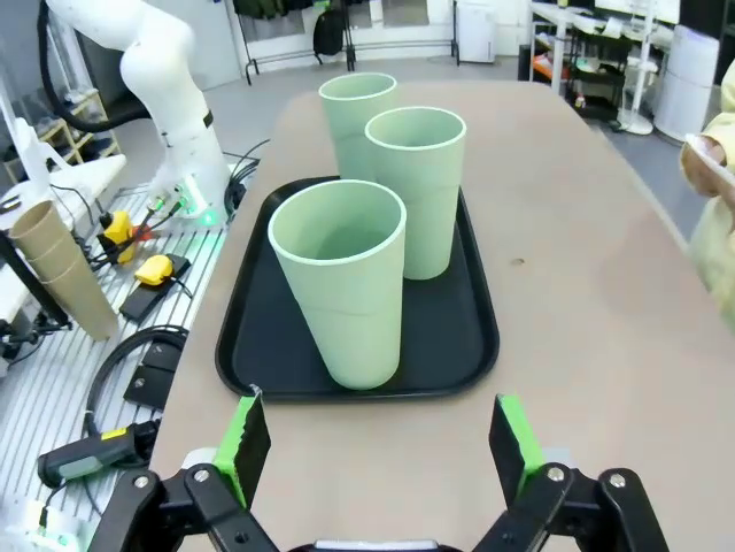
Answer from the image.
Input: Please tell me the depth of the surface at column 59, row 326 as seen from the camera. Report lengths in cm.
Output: 54.7 centimeters
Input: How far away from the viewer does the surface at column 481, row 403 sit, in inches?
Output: 13.1 inches
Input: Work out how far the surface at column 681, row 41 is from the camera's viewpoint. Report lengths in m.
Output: 1.784 meters
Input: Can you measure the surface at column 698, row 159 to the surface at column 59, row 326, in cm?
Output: 96.9 centimeters
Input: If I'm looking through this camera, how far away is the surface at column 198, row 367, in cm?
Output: 38.5 centimeters
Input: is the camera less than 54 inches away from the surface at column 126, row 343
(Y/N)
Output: Y
